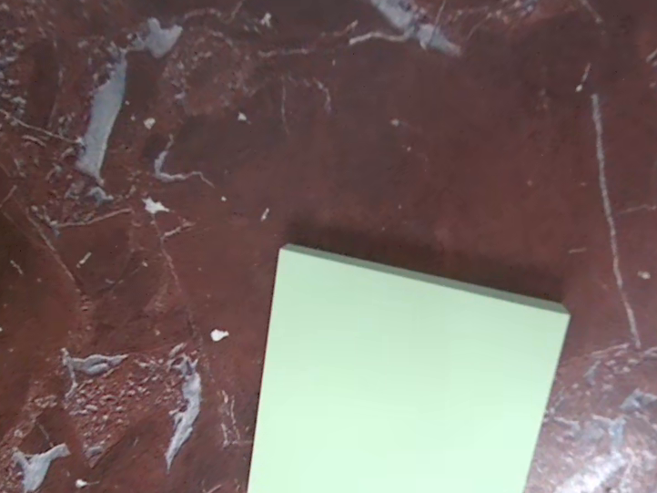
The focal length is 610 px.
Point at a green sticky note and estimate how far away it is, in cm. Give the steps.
Pixel: (409, 368)
Endpoints: (262, 378), (534, 447)
Size in the image = √((534 − 262)² + (447 − 378)²) = 281 px
Real size ≈ 7.7 cm
Depth = focal length × real size ÷ size in the image = 610 × 7.7 ÷ 281 = 16.7 cm
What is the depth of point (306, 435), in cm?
17.9
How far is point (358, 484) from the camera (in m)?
0.18
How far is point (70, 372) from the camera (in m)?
0.20
